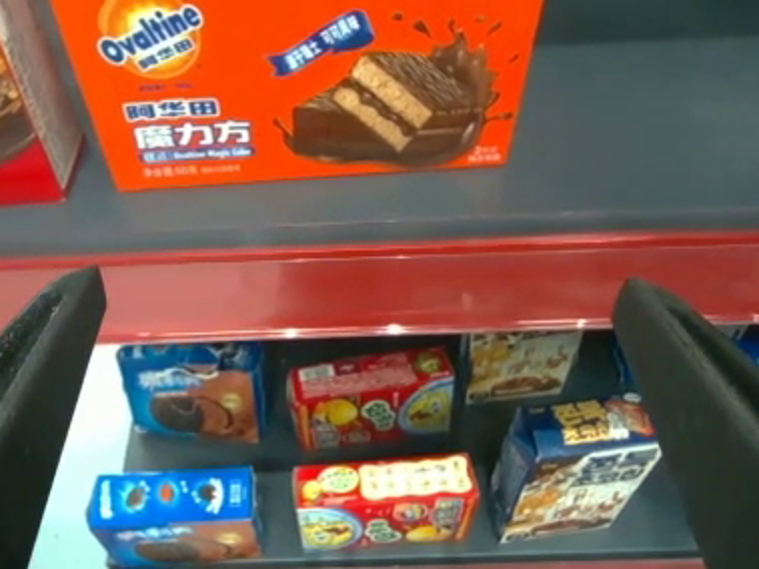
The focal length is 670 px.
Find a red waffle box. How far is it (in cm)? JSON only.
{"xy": [375, 397], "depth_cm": 57.9}
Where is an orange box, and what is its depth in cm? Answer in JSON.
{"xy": [269, 73], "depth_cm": 23.8}
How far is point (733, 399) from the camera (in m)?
0.094
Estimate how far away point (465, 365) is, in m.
0.601
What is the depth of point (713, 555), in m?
0.096
